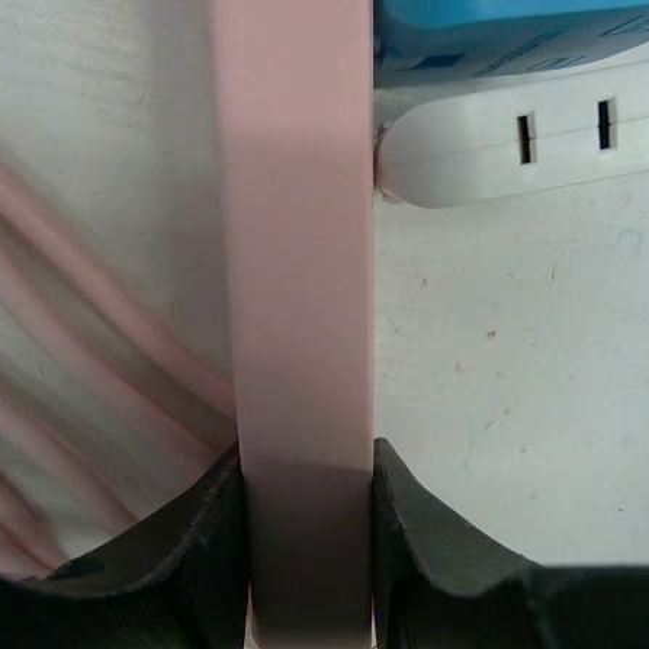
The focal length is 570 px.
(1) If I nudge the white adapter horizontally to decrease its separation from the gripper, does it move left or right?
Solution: Left
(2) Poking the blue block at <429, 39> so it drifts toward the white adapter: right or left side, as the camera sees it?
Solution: Left
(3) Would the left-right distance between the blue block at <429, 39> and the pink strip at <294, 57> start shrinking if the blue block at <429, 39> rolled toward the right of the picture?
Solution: No
